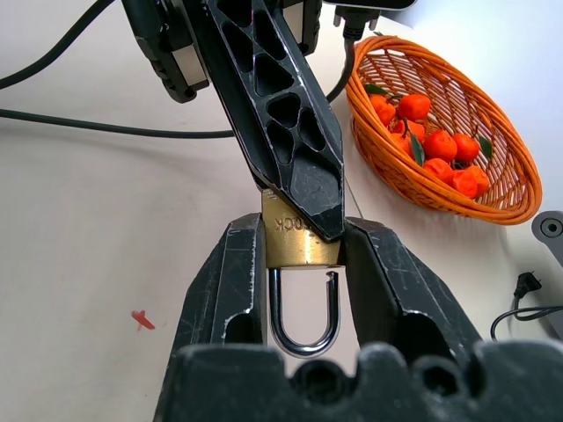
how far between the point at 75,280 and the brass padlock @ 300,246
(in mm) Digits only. 167
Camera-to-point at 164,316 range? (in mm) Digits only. 215
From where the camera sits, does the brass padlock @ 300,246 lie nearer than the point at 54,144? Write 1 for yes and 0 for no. 1
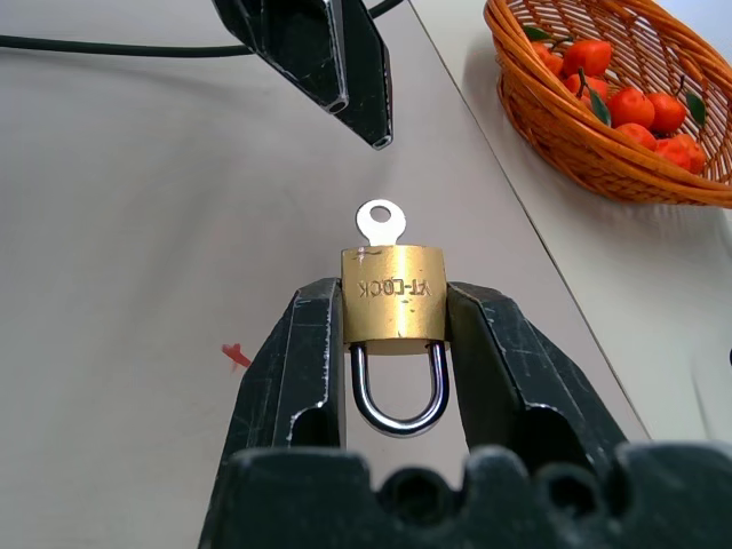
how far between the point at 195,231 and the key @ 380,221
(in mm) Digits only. 128
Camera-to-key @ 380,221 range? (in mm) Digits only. 116
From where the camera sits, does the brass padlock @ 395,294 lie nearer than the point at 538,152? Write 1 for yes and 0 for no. 1
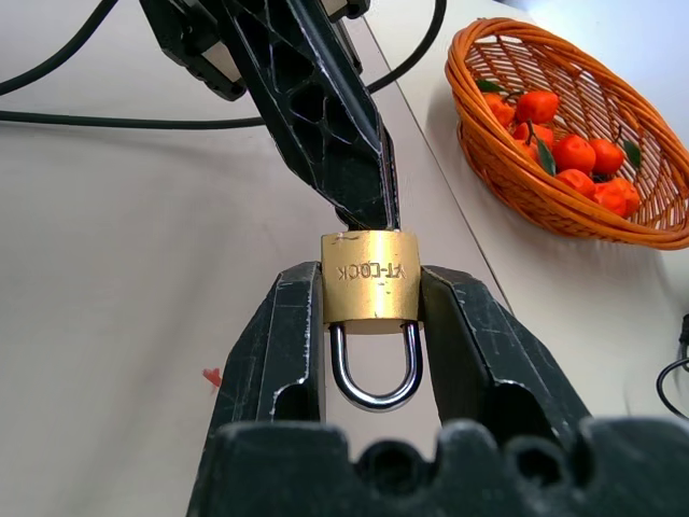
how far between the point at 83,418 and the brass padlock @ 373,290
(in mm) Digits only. 151
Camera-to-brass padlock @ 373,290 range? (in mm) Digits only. 95
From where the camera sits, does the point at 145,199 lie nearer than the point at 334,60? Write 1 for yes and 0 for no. 0
